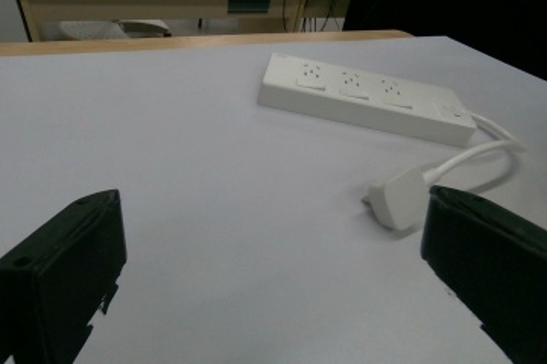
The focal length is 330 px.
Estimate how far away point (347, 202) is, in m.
0.25
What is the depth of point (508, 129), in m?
0.38
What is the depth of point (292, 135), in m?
0.31
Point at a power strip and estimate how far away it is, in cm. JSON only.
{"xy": [371, 100], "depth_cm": 32.7}
